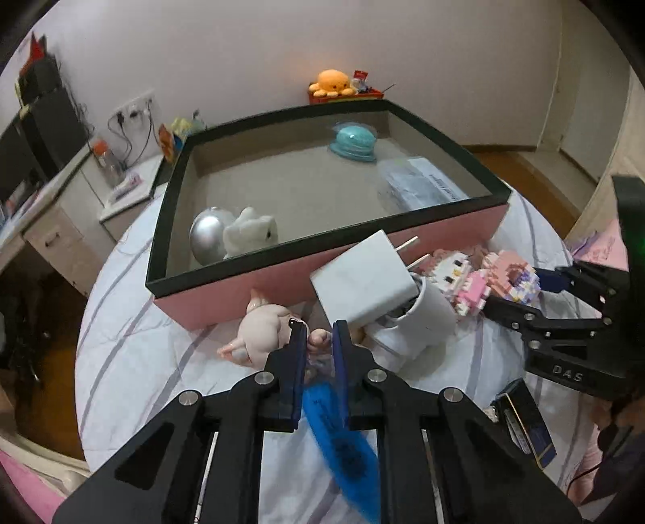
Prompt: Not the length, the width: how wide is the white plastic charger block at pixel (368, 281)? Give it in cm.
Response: 5.1 centimetres

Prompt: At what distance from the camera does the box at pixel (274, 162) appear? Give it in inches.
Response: 11.4 inches

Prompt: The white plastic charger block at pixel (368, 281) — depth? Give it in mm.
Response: 130 millimetres

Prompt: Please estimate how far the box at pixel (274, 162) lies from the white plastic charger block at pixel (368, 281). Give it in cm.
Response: 22.5 centimetres

